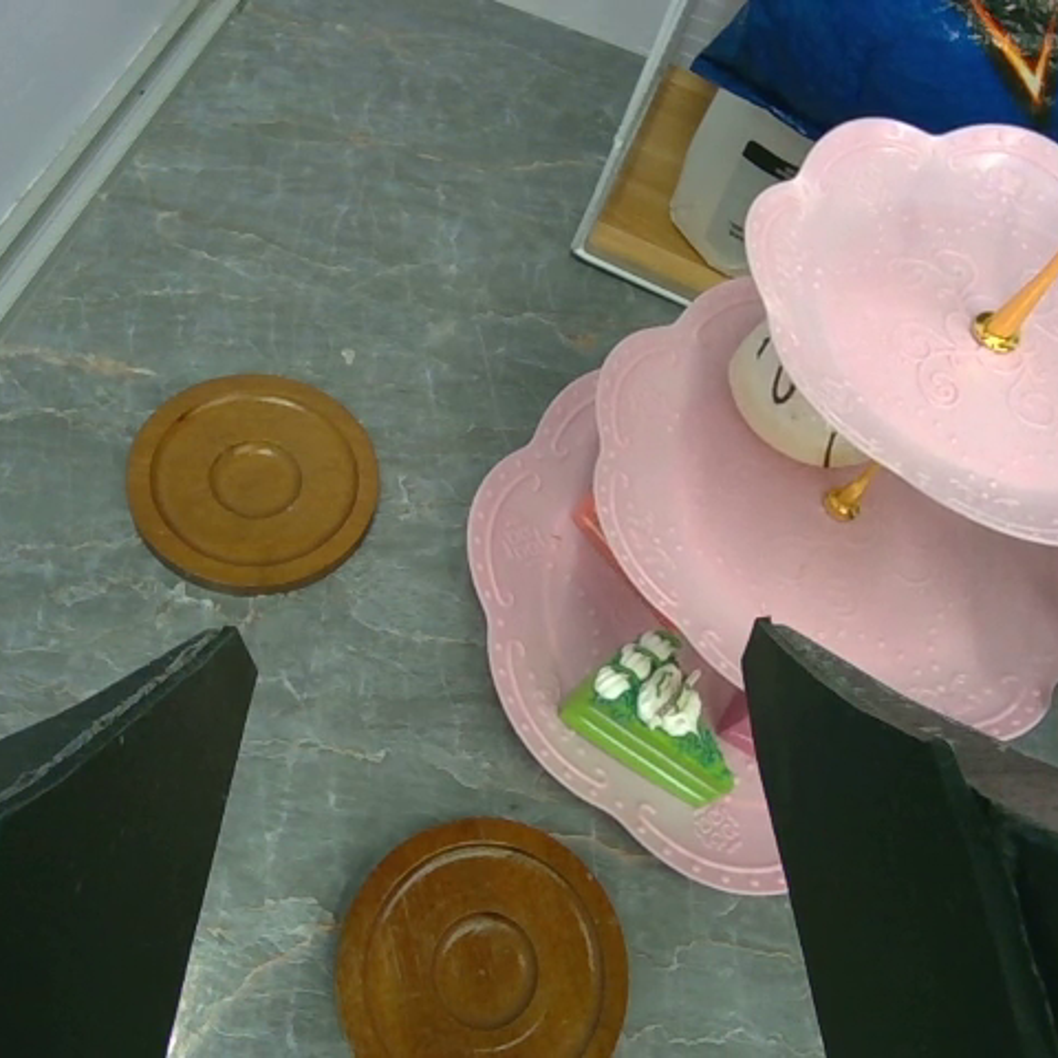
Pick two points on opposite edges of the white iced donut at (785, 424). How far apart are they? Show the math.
Physical size: about 5.7 cm
Opposite edges: (737, 349), (825, 465)
Size in the image = sqrt((825 - 737)^2 + (465 - 349)^2) = 146 px
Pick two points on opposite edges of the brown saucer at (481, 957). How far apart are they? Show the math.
Physical size: about 10.6 cm
Opposite edges: (342, 937), (622, 937)
Size in the image = 622 - 342 = 280 px
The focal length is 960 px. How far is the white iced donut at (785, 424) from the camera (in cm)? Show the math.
Distance from the camera = focal length * physical size / size in the image = 960 * 5.7 / 146 = 37.5 cm
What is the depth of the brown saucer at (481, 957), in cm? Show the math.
Distance from the camera = focal length * physical size / size in the image = 960 * 10.6 / 280 = 36.3 cm
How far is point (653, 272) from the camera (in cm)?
53.9
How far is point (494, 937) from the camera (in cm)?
35.6
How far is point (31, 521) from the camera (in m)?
0.401
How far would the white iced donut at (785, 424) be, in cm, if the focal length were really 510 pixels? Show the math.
Distance from the camera = focal length * physical size / size in the image = 510 * 5.7 / 146 = 19.9 cm
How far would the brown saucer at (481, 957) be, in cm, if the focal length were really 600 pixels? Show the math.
Distance from the camera = focal length * physical size / size in the image = 600 * 10.6 / 280 = 22.7 cm
